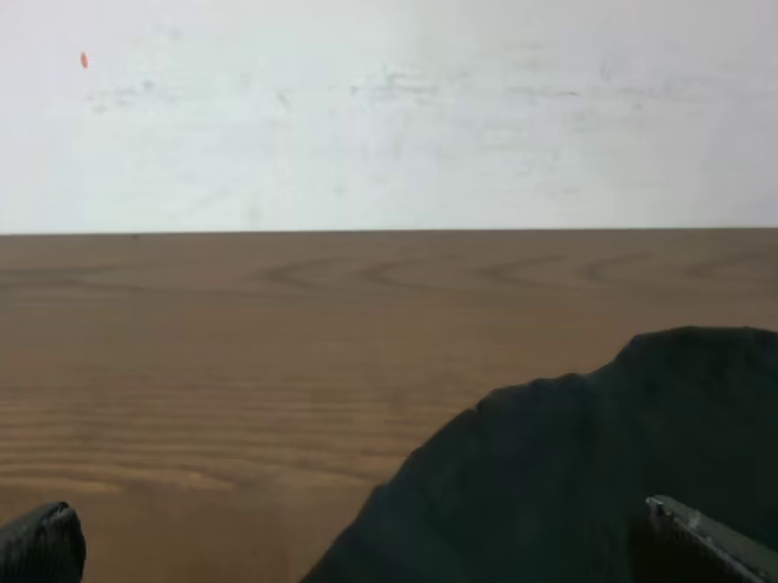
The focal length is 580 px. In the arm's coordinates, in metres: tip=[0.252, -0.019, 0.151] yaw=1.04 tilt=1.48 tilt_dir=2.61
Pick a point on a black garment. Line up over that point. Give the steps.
Black garment: at (762, 424)
Going straight down, the gripper lands: below the picture
Gap right in the picture ≈ 0.248 m
Gap up in the picture ≈ 0.204 m
Picture right, in the arm's axes = (cos(yaw), sin(yaw)) = (cos(1.04), sin(1.04)) = (0.506, 0.862)
Picture up, in the arm's axes = (-sin(yaw), cos(yaw)) = (-0.862, 0.506)
Move = gap right · picture right + gap up · picture up = 0.248 · (0.506, 0.862) + 0.204 · (-0.862, 0.506) = (-0.050, 0.317) m
Target = tip + move = (0.252, -0.019) + (-0.050, 0.317) = (0.202, 0.298) m
Length of the move = √((-0.050)² + 0.317²) = 0.321 m
Lined up before the move (within 0.02 m)? 0.321 ≥ 0.02, so no
